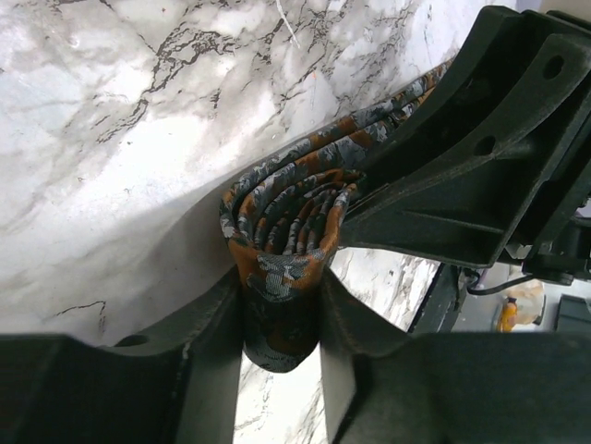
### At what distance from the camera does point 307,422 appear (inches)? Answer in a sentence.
The distance from the camera to point 307,422 is 9.2 inches.

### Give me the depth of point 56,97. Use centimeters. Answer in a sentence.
The distance from the camera to point 56,97 is 9.8 centimeters.

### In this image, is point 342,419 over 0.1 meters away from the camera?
nope

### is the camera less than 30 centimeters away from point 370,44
yep

